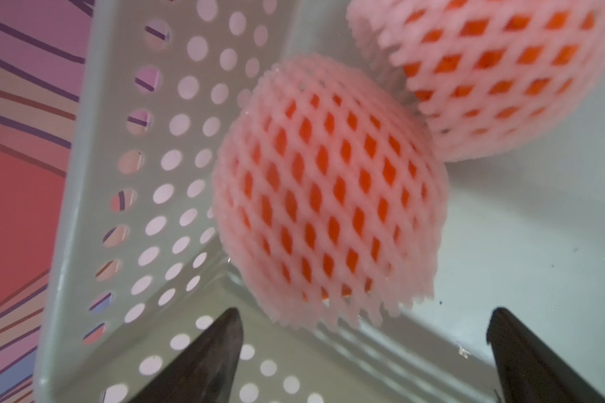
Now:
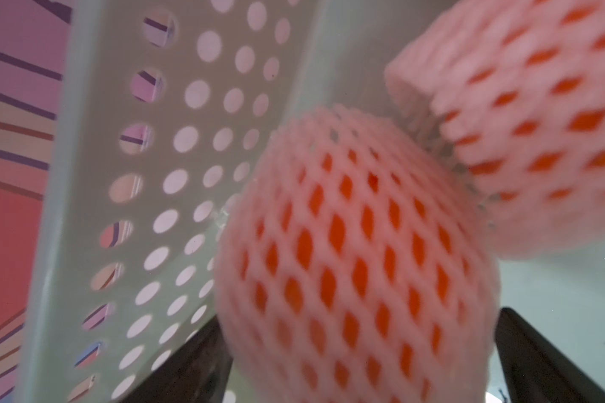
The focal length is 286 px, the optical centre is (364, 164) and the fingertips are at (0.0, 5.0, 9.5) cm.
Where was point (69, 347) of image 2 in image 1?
[92, 258]
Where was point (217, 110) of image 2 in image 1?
[215, 66]
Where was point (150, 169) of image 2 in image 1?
[159, 109]
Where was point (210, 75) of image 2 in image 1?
[208, 33]
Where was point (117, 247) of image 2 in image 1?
[132, 175]
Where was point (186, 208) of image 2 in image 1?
[189, 152]
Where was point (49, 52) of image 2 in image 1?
[67, 36]
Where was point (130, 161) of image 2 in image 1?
[144, 98]
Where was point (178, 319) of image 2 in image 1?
[181, 259]
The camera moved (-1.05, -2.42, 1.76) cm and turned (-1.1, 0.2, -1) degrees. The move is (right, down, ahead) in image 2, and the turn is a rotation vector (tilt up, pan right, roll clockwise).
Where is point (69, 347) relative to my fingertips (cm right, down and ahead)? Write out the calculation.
Match in image 1: (92, 258)
Lens distortion: small
Corrected for the turn = (92, 258) rotated by (1.1, -0.2, 1) degrees = (90, 248)
Disparity in y = 248 - 347 = -99 px
Pixels from centre = 248 - 164 = 84 px
Depth = (focal length * move down - pixels from centre * move ahead) / disparity = (286 * (-2.42) - 84 * 1.76) / (-99) = (-692.12 - 147.84) / (-99) = -839.96 / (-99) = 8.5 cm
Right of the camera: about -8.8 cm
Down from the camera: about 5.1 cm
Offset = (right, down, depth) - fingertips = (-8.8, 5.1, 8.5) - (0.0, 5.0, 9.5) = (-8.8, 0.1, -1.0) cm
Between the fingers? no
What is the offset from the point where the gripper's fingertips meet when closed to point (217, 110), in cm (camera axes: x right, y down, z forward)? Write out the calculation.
Match in image 1: (215, 66)
Lens distortion: small
Corrected for the turn = (215, 66) rotated by (1.1, -0.2, 1) degrees = (214, 57)
Disparity in y = 57 - 110 = -53 px
Pixels from centre = 57 - 164 = -107 px
Depth = (focal length * move down - pixels from centre * move ahead) / disparity = (286 * (-2.42) - (-107) * 1.76) / (-53) = (-692.12 - (-188.32)) / (-53) = -503.8 / (-53) = 9.5 cm
Right of the camera = (x - centre x) * depth / focal length = (217 - 364) * 9.5 / 286 = -4.9 cm
Down from the camera = (y - centre y) * depth / focal length = (110 - 164) * 9.5 / 286 = -1.8 cm
Offset = (right, down, depth) - fingertips = (-4.9, -1.8, 9.5) - (0.0, 5.0, 9.5) = (-4.9, -6.8, 0.0) cm
Between the fingers? no
